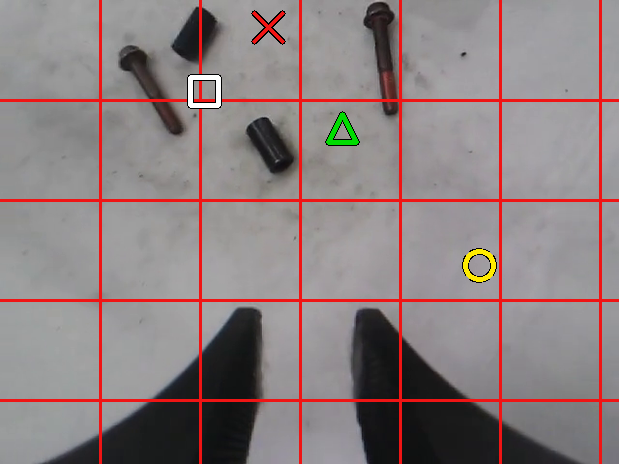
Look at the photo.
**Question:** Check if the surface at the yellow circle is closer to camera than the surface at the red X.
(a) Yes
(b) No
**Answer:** (a) Yes

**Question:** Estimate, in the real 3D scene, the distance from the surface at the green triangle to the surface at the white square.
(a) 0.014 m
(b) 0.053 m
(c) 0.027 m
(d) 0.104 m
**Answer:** (d) 0.104 m

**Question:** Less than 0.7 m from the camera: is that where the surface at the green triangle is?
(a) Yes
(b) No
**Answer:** (a) Yes

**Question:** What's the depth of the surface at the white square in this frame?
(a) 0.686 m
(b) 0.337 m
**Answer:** (b) 0.337 m

